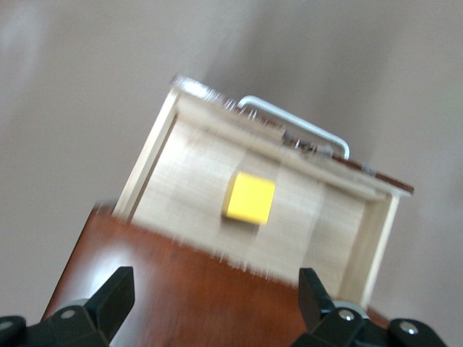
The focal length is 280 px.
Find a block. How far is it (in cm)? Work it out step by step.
Position in the image: (249, 193)
Edges: (243, 220), (254, 175)
Size in pixels = sqrt((254 - 243)**2 + (220 - 175)**2) = 46 px
Real size ~ 5.6 cm
Depth = focal length * real size / size in pixels = 280 * 5.6 / 46 = 34.1 cm
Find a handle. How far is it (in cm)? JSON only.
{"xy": [251, 100], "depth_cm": 50.8}
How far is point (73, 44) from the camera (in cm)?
46.3
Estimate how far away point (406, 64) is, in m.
0.561
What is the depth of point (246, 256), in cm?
39.2
